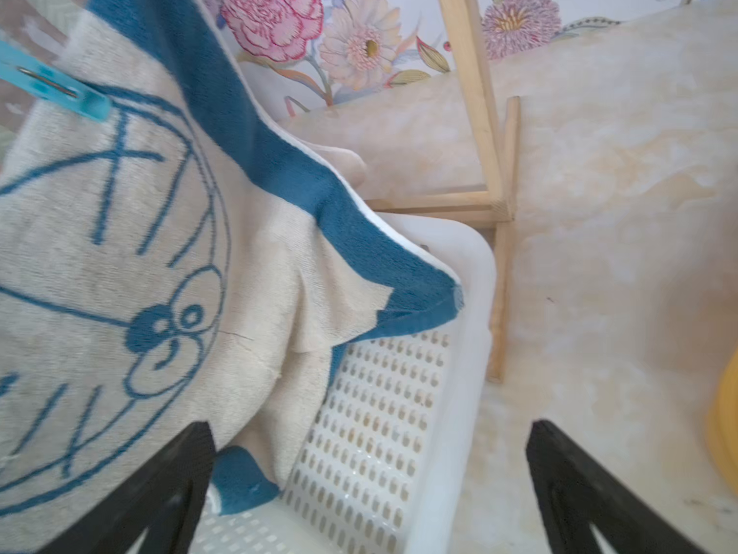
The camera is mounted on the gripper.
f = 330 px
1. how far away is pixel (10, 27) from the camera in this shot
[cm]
Estimated at 24.0 cm.
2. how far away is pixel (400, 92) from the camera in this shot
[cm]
Estimated at 45.6 cm.
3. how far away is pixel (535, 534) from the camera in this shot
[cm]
Estimated at 21.6 cm.
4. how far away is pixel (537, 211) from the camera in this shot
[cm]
Estimated at 29.8 cm.
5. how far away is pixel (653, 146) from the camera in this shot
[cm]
Estimated at 27.6 cm.
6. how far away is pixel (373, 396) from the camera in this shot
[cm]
Estimated at 30.0 cm.
